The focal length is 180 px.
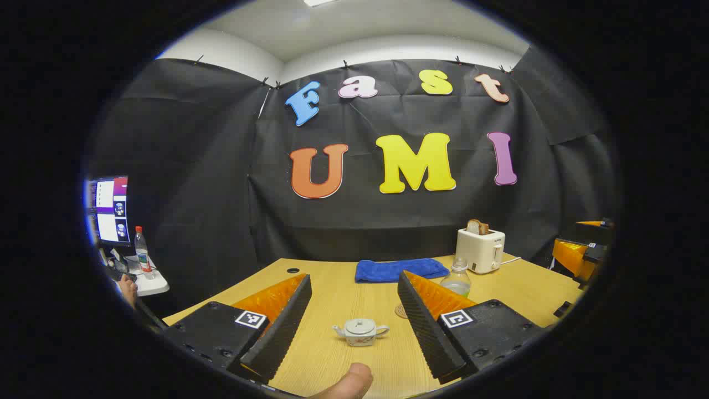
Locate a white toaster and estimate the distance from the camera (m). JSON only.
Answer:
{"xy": [480, 249], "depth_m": 0.447}

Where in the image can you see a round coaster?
(401, 311)

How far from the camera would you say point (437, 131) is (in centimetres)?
70.9

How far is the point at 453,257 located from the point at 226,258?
110.1 cm

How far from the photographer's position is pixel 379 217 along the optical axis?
2.441 ft

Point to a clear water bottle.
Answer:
(457, 279)

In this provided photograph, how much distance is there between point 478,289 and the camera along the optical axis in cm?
36.7

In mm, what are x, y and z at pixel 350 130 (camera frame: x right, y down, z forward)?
(-14, -416, 816)

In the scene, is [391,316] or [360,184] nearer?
[391,316]

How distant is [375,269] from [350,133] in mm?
713

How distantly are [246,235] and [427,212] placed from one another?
36.78 inches

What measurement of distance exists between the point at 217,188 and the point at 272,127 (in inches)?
20.56

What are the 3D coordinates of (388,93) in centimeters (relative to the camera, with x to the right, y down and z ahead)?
(18.9, -67.7, 77.5)

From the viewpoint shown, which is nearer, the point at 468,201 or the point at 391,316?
the point at 391,316

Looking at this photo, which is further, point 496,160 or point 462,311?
point 496,160

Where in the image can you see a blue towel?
(400, 270)

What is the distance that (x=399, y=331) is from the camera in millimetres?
277

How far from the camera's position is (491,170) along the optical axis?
0.627 m

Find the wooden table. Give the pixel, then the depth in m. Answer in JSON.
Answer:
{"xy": [332, 299], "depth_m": 0.444}

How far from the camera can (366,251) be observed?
0.751 m

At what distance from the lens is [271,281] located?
54.4 centimetres

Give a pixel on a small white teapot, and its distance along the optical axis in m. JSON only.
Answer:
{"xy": [360, 332], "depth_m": 0.226}

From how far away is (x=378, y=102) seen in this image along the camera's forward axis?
0.784 m
